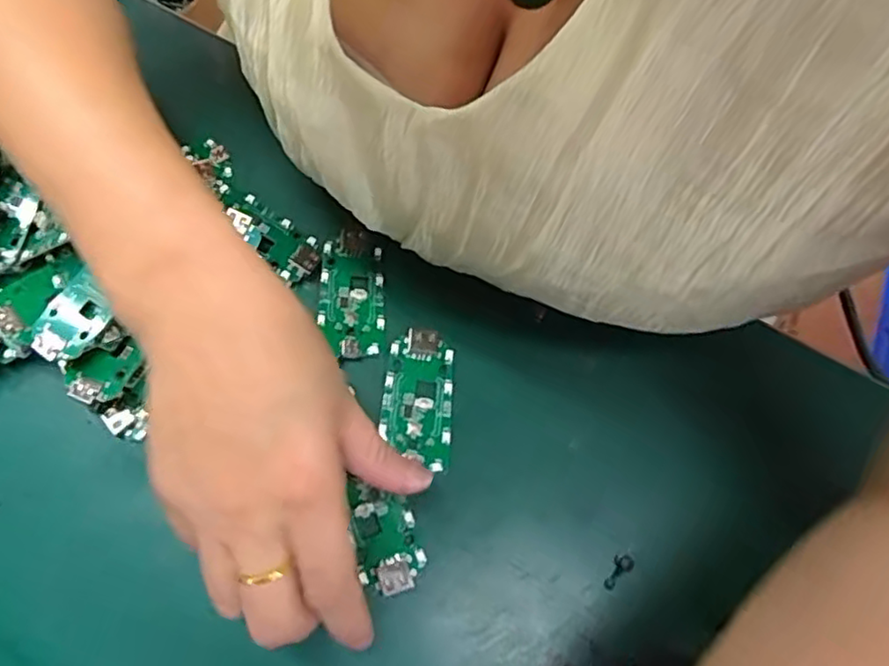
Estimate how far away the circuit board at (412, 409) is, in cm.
29.0
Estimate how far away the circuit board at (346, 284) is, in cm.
30.8
